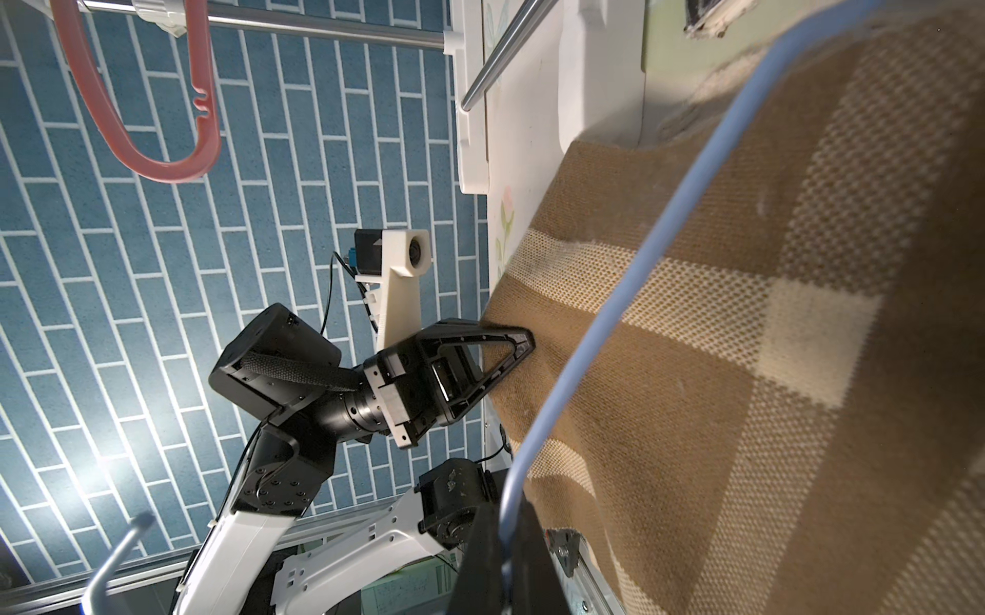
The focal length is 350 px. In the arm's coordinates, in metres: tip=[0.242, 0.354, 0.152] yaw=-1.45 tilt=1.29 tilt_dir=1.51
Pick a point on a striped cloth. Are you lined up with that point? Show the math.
Striped cloth: pixel (761, 464)
Going straight down, the gripper lands at: (721, 463)
Offset right in the picture ≈ 0.010 m
Offset up in the picture ≈ 0.007 m
Picture right, in the arm's axes = (cos(yaw), sin(yaw)) = (cos(-1.45), sin(-1.45)) = (0.121, -0.993)
Picture up, in the arm's axes = (-sin(yaw), cos(yaw)) = (0.993, 0.121)
Move = offset right × picture right + offset up × picture up = 0.010 × (0.121, -0.993) + 0.007 × (0.993, 0.121) = (0.008, -0.009) m
New position = tip + move = (0.242, 0.354) + (0.008, -0.009) = (0.250, 0.345) m
Length of the move = √(0.008² + (-0.009)²) = 0.012 m
Lined up (within 0.02 m)? 0.012 < 0.02, so yes
